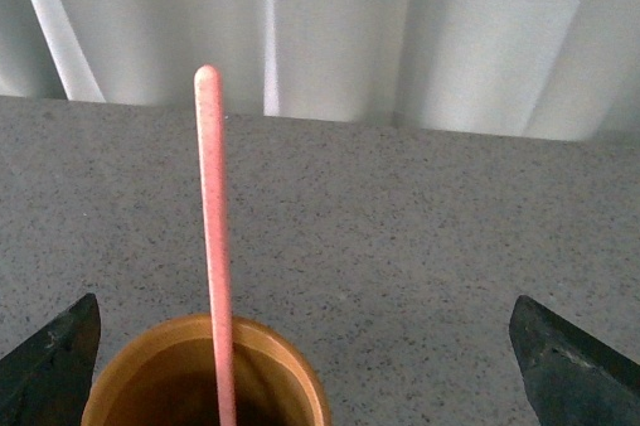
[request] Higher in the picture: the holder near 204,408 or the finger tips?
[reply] The finger tips.
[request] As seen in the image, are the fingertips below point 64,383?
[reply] No.
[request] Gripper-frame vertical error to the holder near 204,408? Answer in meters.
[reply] Down 0.117 m.
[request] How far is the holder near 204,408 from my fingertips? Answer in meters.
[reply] Approximately 0.137 m.
